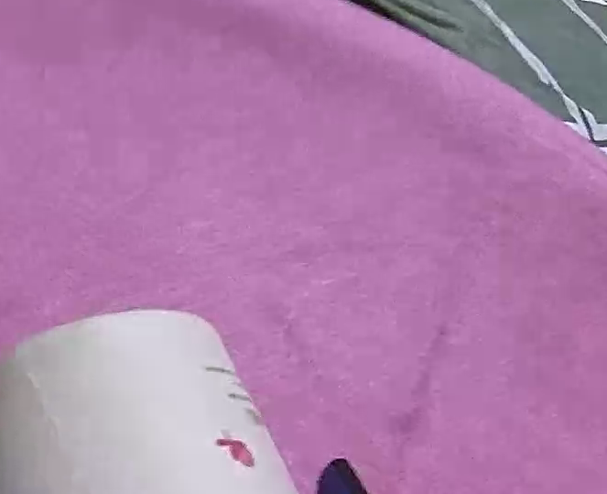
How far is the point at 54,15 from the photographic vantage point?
19.2 cm

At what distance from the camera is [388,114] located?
0.19 m

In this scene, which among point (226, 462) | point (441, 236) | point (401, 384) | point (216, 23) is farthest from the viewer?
point (216, 23)

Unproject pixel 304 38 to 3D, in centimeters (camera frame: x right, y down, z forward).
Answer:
(0.4, -7.8, 20.3)

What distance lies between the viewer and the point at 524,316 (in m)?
0.17

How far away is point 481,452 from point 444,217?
0.07 m

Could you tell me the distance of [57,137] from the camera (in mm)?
165

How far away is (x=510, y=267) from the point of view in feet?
0.58

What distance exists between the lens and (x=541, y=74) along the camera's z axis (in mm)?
612

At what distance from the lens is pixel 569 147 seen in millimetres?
207

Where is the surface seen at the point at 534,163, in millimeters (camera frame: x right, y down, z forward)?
(88, -33, 199)

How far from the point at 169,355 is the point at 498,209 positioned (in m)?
0.13

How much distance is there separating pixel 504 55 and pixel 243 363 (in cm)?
59.2

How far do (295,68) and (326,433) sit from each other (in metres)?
0.12

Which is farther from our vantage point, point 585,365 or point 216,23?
point 216,23

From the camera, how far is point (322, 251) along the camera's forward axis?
165mm

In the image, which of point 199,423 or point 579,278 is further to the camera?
point 579,278

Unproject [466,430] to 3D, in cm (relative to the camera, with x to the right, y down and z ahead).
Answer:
(4.8, 4.9, 14.9)

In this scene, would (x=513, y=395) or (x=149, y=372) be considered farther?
(x=513, y=395)

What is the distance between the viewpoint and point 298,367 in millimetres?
145

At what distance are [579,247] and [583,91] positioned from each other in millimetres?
547

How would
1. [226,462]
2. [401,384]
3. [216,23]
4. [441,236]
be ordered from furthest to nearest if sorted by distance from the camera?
[216,23] > [441,236] > [401,384] > [226,462]

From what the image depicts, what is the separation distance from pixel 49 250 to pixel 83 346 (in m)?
0.07
